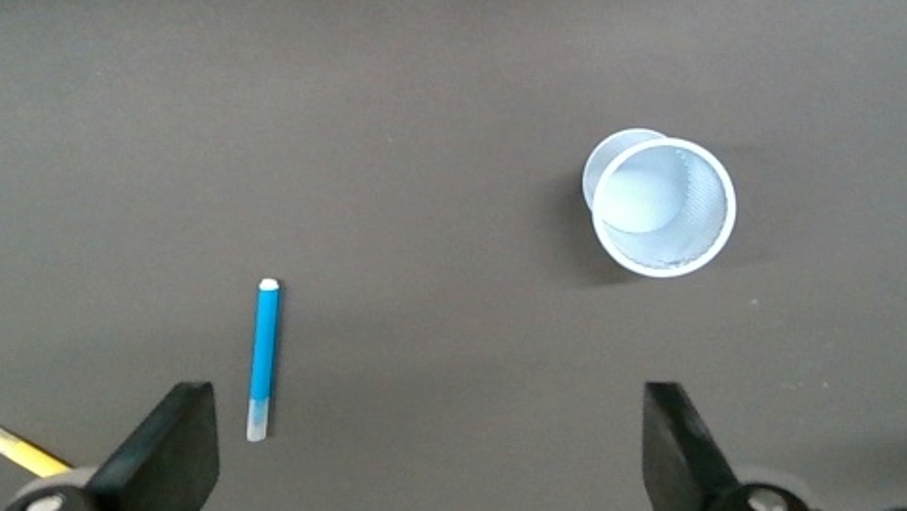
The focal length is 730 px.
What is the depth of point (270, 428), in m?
0.595
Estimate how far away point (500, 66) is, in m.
0.559
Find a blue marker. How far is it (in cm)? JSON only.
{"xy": [266, 291], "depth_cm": 58.0}
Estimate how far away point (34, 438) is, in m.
0.609
